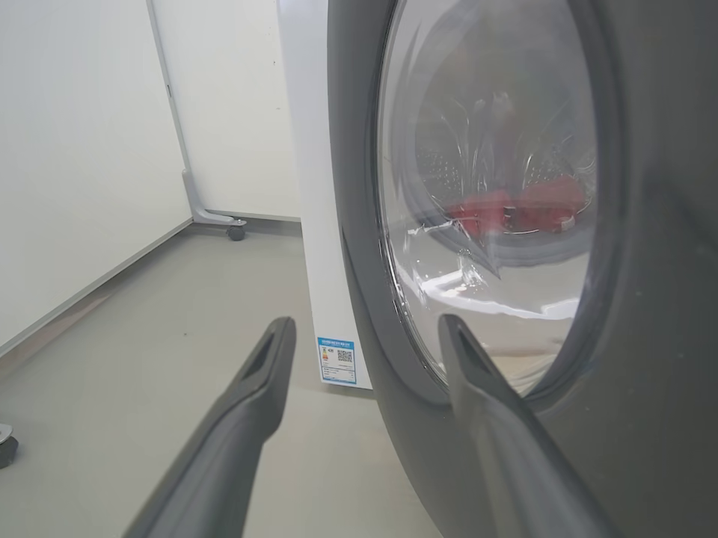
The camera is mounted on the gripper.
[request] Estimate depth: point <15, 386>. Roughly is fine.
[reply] 681 millimetres.
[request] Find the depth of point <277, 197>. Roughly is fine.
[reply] 1154 millimetres.
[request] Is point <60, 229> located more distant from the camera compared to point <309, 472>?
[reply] Yes.
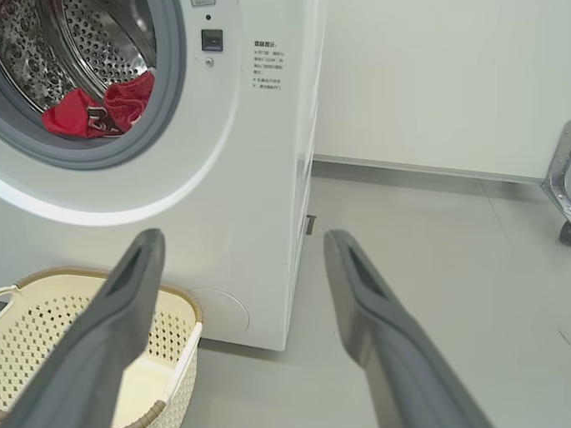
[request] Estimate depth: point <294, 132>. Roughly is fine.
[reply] 405 millimetres.
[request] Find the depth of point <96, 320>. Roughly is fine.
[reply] 67 millimetres.
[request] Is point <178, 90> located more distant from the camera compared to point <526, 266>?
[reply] No.
